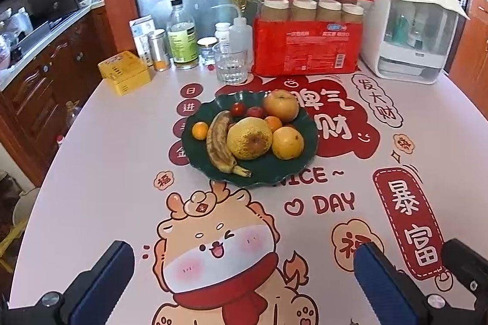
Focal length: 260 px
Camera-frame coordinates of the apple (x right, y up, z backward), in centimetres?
(7.2, 11.4, -45.6)
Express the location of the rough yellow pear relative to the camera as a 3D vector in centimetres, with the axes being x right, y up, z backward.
(1.3, 4.6, -39.4)
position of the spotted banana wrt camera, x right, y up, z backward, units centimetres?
(-3.4, 3.5, -41.8)
